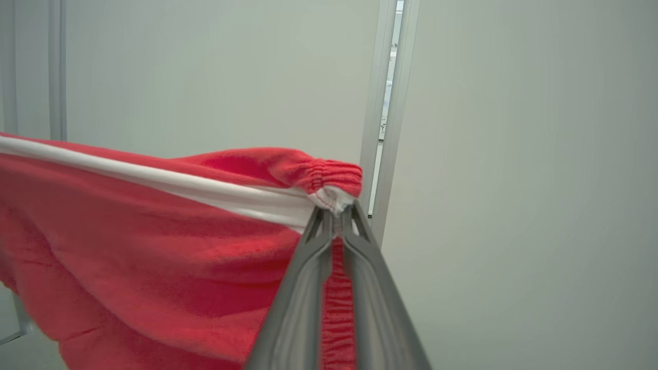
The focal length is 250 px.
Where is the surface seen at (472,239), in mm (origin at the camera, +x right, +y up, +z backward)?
(272, -102, -480)

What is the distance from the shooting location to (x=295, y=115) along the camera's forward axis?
0.49 m

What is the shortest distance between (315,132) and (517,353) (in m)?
0.61

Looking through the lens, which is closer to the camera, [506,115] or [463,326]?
[506,115]

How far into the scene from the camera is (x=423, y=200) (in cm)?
47.9

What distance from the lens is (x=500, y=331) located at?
1.656ft

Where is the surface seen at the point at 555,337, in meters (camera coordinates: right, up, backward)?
(0.456, -0.306, -0.488)

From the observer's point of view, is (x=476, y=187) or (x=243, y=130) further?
(x=243, y=130)

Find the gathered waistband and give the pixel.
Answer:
(329, 171)

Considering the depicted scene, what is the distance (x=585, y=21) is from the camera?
384 millimetres

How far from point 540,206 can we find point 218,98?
64.5 cm

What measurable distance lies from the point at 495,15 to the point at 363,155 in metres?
0.32

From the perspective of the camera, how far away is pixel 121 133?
0.56 m

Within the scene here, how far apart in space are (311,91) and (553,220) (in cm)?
50.4

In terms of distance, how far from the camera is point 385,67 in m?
0.45

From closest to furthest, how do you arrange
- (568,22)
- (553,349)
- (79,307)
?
(79,307) → (568,22) → (553,349)

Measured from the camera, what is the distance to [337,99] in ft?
1.54

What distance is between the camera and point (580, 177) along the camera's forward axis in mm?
428
